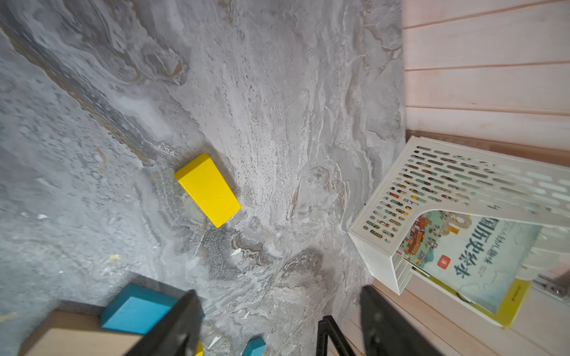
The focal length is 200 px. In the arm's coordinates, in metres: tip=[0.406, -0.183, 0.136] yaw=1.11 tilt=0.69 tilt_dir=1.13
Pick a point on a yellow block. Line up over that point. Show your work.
Yellow block: at (200, 178)
Going straight down, the gripper lands at: (200, 200)
Gap right in the picture ~ 0.004 m
Gap up in the picture ~ 0.017 m
Picture right, in the arm's axes = (cos(yaw), sin(yaw)) = (cos(1.11), sin(1.11)) = (0.445, 0.896)
Picture up, in the arm's axes = (-sin(yaw), cos(yaw)) = (-0.896, 0.445)
Move = gap right * picture right + gap up * picture up = 0.004 * (0.445, 0.896) + 0.017 * (-0.896, 0.445) = (-0.013, 0.011) m
Goal = tip + move = (0.406, -0.183) + (-0.013, 0.011) = (0.393, -0.172) m
Distance to move = sqrt((-0.013)**2 + 0.011**2) = 0.017 m
Lined up before moving (within 0.02 m)? 0.017 < 0.02, so yes
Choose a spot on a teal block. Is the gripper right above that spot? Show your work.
Teal block: at (139, 307)
Going straight down, the gripper lands at: (200, 200)
Gap right in the picture ~ -0.064 m
Gap up in the picture ~ -0.076 m
Picture right, in the arm's axes = (cos(yaw), sin(yaw)) = (cos(1.11), sin(1.11)) = (0.445, 0.896)
Picture up, in the arm's axes = (-sin(yaw), cos(yaw)) = (-0.896, 0.445)
Move = gap right * picture right + gap up * picture up = -0.064 * (0.445, 0.896) + (-0.076) * (-0.896, 0.445) = (0.040, -0.091) m
Goal = tip + move = (0.406, -0.183) + (0.040, -0.091) = (0.446, -0.274) m
Distance to move = sqrt(0.040**2 + (-0.091)**2) = 0.099 m
Lined up (within 0.02 m)? 0.099 >= 0.02, so no
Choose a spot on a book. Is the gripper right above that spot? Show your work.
Book: at (472, 251)
Going straight down, the gripper lands at: (200, 200)
Gap right in the picture ~ 0.383 m
Gap up in the picture ~ -0.169 m
Picture right, in the arm's axes = (cos(yaw), sin(yaw)) = (cos(1.11), sin(1.11)) = (0.445, 0.896)
Picture up, in the arm's axes = (-sin(yaw), cos(yaw)) = (-0.896, 0.445)
Move = gap right * picture right + gap up * picture up = 0.383 * (0.445, 0.896) + (-0.169) * (-0.896, 0.445) = (0.322, 0.268) m
Goal = tip + move = (0.406, -0.183) + (0.322, 0.268) = (0.728, 0.085) m
Distance to move = sqrt(0.322**2 + 0.268**2) = 0.419 m
Lined up (within 0.02 m)? 0.419 >= 0.02, so no
